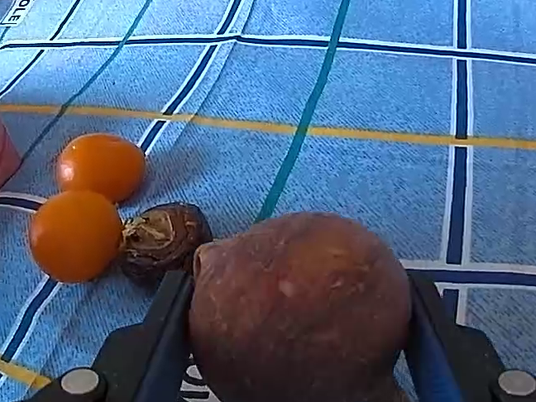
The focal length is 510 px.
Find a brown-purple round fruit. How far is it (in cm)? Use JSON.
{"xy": [301, 340], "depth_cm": 8.6}
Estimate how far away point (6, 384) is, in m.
0.150
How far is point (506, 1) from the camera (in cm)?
30.3
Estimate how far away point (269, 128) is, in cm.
25.4
